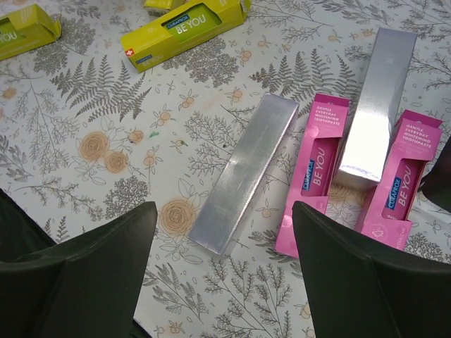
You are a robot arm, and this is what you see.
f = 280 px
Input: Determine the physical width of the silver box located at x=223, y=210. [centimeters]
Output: 3.5
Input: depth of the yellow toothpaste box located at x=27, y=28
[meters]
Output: 0.386
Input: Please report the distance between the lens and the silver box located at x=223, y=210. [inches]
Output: 10.1
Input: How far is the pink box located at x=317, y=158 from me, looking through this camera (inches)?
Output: 10.8
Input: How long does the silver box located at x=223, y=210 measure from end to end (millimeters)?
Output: 164
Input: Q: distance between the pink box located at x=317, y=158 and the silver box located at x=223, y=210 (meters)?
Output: 0.108
